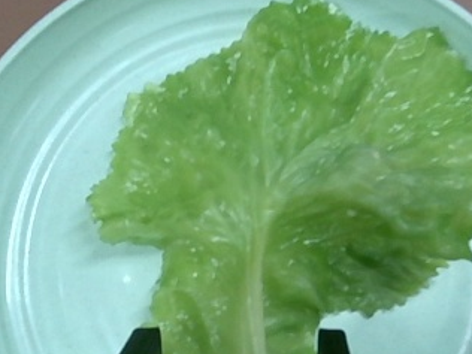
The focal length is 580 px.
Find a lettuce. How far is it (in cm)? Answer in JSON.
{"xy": [302, 218], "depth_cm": 17.3}
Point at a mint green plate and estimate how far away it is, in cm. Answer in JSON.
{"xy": [2, 248], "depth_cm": 17.2}
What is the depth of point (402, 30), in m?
0.205
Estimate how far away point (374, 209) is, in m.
0.171
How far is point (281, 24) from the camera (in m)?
0.197
